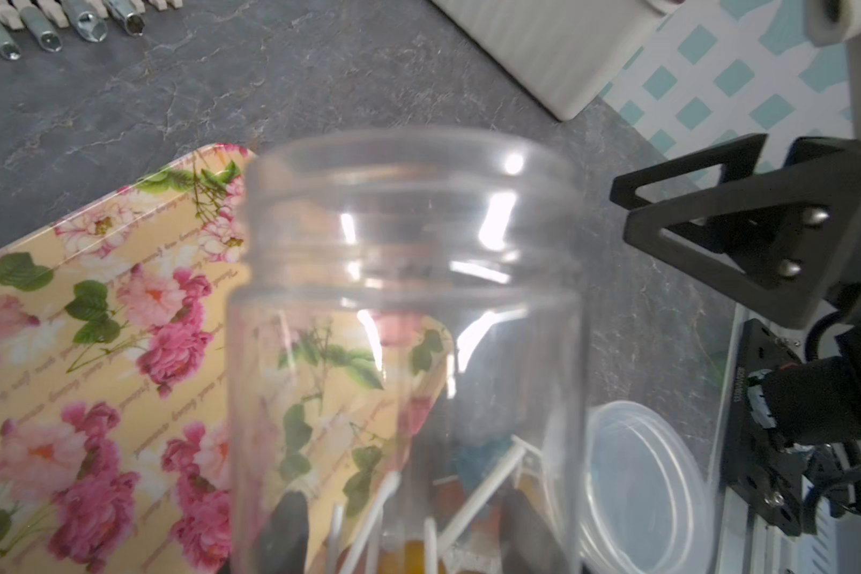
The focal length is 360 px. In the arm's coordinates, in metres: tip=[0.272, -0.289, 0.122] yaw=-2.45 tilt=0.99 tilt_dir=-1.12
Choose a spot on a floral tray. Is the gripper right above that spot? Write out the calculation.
Floral tray: at (18, 389)
Where the gripper would land: (331, 513)
Offset right in the picture ≈ -0.146 m
Offset up in the picture ≈ 0.047 m
Picture right, in the arm's axes = (cos(yaw), sin(yaw)) = (cos(-2.45), sin(-2.45)) = (-0.770, -0.638)
Picture up, in the arm's axes = (-sin(yaw), cos(yaw)) = (0.638, -0.770)
Move = offset right × picture right + offset up × picture up = -0.146 × (-0.770, -0.638) + 0.047 × (0.638, -0.770) = (0.142, 0.057) m
Goal = tip + move = (0.272, -0.289) + (0.142, 0.057) = (0.414, -0.232) m
Distance to move = √(0.142² + 0.057²) = 0.153 m
Lined up (within 0.02 m)? 0.153 ≥ 0.02, so no
